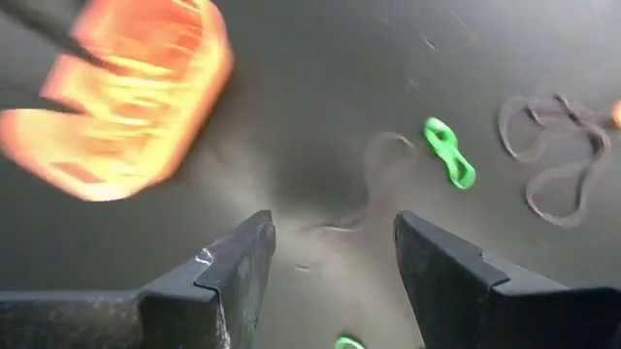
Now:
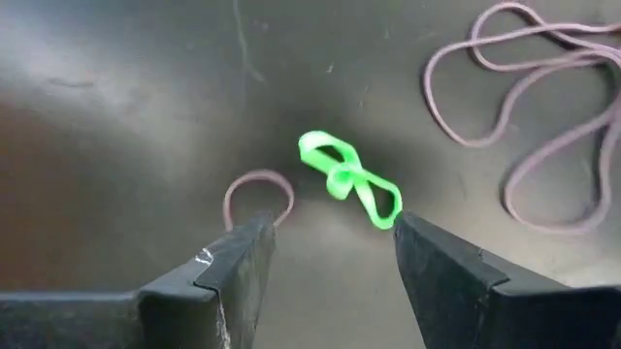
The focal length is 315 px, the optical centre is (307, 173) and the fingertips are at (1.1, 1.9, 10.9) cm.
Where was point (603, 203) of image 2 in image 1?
[580, 210]
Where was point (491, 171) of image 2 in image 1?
[521, 174]
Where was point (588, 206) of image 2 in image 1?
[572, 210]
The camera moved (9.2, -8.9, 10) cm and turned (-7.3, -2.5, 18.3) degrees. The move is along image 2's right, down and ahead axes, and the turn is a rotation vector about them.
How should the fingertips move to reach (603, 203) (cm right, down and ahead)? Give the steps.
Match in image 1: (580, 210)
Lens distortion: small
With the camera's turn undone = (580, 210) rotated by (7.3, 2.5, -18.3) degrees = (599, 77)
Shift in y = 77 - 203 = -126 px
Pixels from centre = 77 - 173 = -96 px
Depth = (focal length * move down - pixels from centre * move ahead) / shift = (315 * (-8.9) - (-96) * 10) / (-126) = (-2803.5 - (-960)) / (-126) = -1843.5 / (-126) = 14.6 cm
Right of the camera: about 13.9 cm
Down from the camera: about 1.4 cm
Offset = (right, down, depth) - fingertips = (13.9, 1.4, 14.6) - (1.1, 1.9, 10.9) = (12.8, -0.5, 3.7) cm
Between the fingers? no
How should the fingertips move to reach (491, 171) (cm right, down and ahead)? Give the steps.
Match in image 1: (521, 174)
Lens distortion: small
With the camera's turn undone = (521, 174) rotated by (7.3, 2.5, -18.3) degrees = (529, 60)
Shift in y = 60 - 171 = -111 px
Pixels from centre = 60 - 173 = -113 px
Depth = (focal length * move down - pixels from centre * move ahead) / shift = (315 * (-8.9) - (-113) * 10) / (-111) = (-2803.5 - (-1130)) / (-111) = -1673.5 / (-111) = 15.1 cm
Right of the camera = (x - centre x) * depth / focal length = (491 - 307) * 15.1 / 315 = 8.8 cm
Down from the camera = (y - centre y) * depth / focal length = (171 - 173) * 15.1 / 315 = -0.1 cm
Offset = (right, down, depth) - fingertips = (8.8, -0.1, 15.1) - (1.1, 1.9, 10.9) = (7.7, -2.0, 4.2) cm
Between the fingers? no
